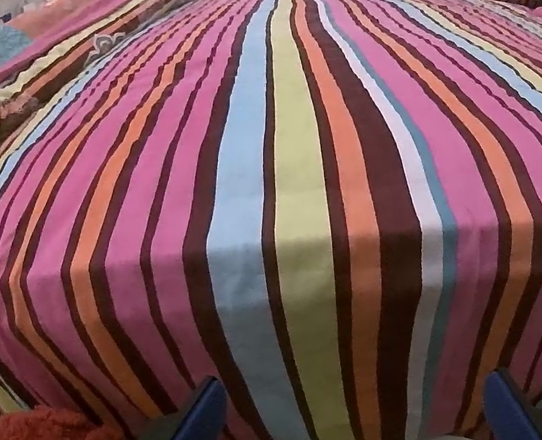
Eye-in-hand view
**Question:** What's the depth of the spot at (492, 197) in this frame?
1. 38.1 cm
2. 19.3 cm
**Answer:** 2.

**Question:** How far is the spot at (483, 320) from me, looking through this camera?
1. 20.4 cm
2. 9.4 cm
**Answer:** 1.

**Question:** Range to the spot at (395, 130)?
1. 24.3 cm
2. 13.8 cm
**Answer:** 1.

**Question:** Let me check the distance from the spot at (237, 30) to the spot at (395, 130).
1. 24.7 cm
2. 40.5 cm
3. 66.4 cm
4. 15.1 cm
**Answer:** 2.

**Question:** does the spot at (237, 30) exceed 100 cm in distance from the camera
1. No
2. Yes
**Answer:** 1.

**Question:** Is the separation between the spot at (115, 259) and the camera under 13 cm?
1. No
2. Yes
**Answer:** 1.

